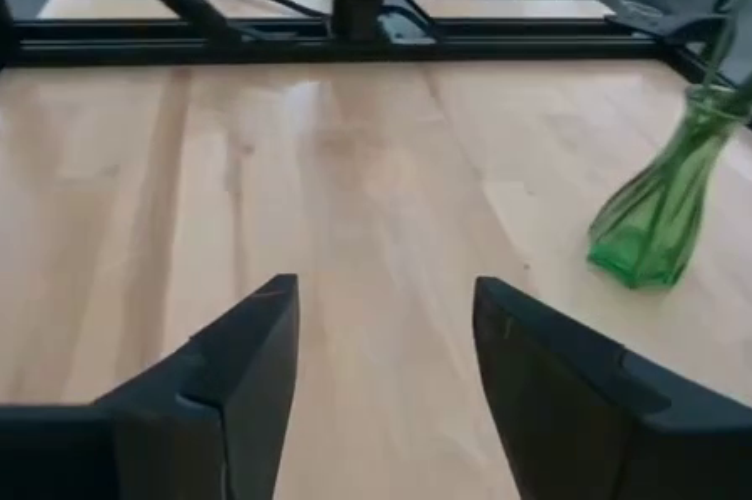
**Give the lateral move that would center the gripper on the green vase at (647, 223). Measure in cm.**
right: 19.0 cm

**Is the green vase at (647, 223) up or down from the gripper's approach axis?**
down

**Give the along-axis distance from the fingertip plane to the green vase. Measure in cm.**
22.7 cm

